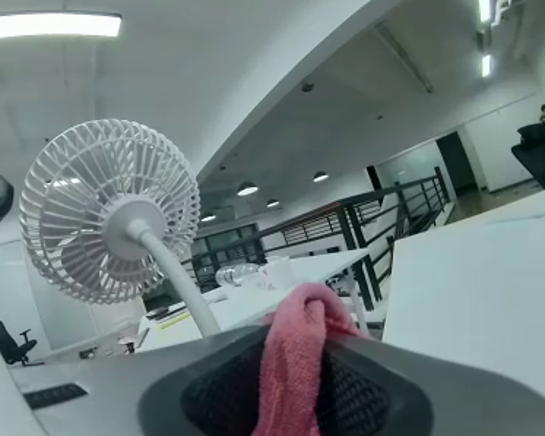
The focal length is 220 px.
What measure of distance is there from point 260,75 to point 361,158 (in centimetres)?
441.3

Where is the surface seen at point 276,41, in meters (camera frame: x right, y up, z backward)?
(0.010, 1.553, -1.627)

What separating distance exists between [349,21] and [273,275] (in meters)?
1.666

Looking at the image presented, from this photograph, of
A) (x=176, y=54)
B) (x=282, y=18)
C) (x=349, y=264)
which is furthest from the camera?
(x=176, y=54)

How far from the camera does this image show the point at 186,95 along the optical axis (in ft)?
10.100

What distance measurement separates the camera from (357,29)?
1.215 metres

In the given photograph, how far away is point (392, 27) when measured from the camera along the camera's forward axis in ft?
8.179

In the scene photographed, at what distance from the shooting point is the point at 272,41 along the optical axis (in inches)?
65.41

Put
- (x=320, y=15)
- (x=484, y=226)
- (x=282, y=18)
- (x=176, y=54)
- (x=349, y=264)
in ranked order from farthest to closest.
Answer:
1. (x=176, y=54)
2. (x=282, y=18)
3. (x=320, y=15)
4. (x=349, y=264)
5. (x=484, y=226)

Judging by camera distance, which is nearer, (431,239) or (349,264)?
(431,239)

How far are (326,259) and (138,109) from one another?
3952mm

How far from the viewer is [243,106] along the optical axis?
84.08 inches

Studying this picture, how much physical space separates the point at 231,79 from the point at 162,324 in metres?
2.462

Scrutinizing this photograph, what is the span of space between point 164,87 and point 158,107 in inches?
19.97

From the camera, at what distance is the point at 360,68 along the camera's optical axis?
11.137 feet

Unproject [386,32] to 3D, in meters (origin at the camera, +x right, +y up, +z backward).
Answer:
(1.776, 2.998, -2.611)

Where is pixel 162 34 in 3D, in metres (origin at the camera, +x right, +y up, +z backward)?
(-1.368, 2.183, -2.053)

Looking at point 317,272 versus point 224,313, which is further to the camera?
point 317,272

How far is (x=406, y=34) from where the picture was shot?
2639 millimetres

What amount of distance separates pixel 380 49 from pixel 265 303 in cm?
437.4

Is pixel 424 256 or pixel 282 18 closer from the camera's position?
pixel 424 256

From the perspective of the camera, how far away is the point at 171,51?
2.356 m

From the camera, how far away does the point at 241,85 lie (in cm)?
209.9
